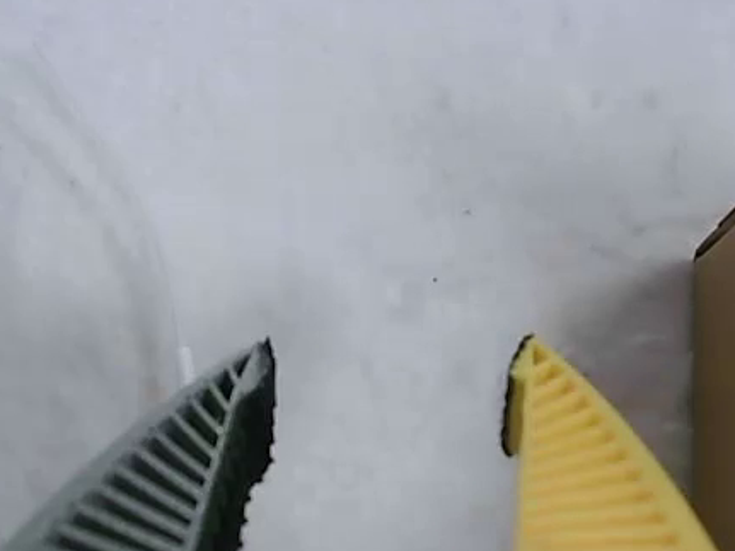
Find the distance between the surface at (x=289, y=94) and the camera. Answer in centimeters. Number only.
22.1

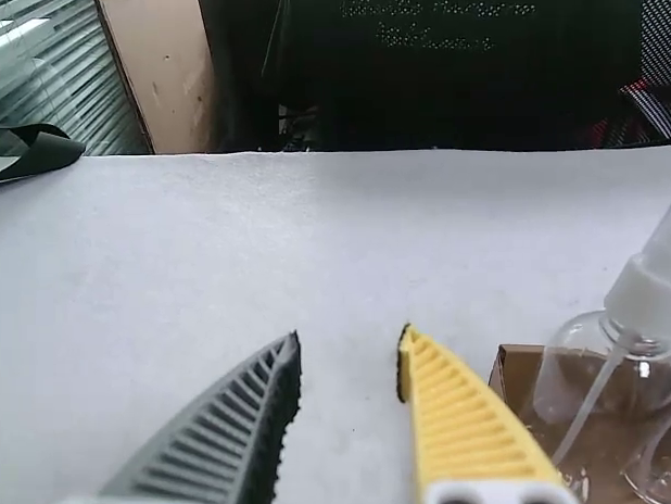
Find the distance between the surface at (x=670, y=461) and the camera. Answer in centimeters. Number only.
21.6

